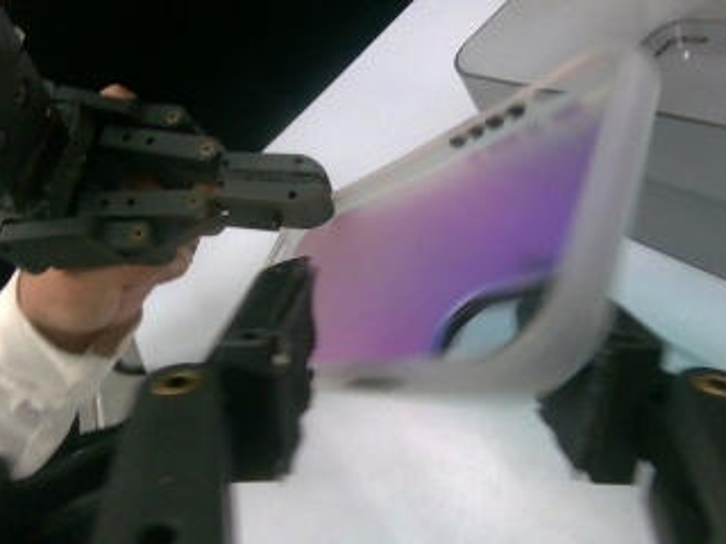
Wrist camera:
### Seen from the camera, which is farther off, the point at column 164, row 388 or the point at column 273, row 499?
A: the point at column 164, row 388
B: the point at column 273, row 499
B

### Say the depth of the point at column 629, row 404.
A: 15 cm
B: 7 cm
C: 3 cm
B

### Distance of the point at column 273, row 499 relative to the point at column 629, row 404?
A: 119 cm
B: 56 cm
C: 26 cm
C

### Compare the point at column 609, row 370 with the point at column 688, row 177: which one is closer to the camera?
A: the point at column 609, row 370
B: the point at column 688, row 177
A

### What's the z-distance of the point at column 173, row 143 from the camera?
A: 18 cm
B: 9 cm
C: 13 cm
A

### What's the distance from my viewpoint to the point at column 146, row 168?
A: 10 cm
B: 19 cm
B

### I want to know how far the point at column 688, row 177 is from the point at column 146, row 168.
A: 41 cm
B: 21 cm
B

